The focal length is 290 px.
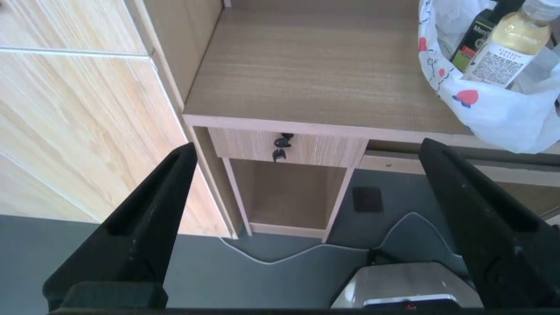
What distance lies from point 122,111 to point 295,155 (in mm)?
319

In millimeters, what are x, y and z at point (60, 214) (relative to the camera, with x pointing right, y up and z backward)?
(-780, -179, -1029)

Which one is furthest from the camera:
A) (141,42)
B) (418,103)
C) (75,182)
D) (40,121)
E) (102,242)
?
(75,182)

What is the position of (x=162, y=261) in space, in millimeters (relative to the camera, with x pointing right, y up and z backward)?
(-39, -32, -97)

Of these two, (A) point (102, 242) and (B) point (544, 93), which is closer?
(A) point (102, 242)

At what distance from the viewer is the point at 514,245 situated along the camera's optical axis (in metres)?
0.08

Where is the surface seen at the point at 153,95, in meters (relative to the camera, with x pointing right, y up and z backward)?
(-0.197, 0.107, -0.451)

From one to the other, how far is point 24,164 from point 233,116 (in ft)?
1.95

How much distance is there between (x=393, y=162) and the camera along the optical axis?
573 mm

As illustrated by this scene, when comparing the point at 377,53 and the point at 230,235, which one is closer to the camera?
the point at 377,53

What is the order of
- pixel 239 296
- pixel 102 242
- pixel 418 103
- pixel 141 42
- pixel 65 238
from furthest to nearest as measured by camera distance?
pixel 65 238 > pixel 239 296 > pixel 418 103 > pixel 141 42 > pixel 102 242

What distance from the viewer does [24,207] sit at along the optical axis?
3.309ft

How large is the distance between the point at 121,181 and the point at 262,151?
0.40m

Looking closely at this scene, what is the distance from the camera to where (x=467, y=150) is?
1.810ft

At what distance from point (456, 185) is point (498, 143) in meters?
0.40

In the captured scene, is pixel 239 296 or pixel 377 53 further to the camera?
pixel 239 296

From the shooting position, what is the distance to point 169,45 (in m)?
0.42

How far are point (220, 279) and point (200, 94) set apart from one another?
75.3 cm

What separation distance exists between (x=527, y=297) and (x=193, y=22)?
556 mm

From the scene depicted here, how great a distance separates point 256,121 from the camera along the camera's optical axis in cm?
47.7

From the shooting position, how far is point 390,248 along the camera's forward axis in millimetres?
1079

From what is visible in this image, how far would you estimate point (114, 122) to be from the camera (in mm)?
521

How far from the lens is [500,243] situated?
0.08 meters
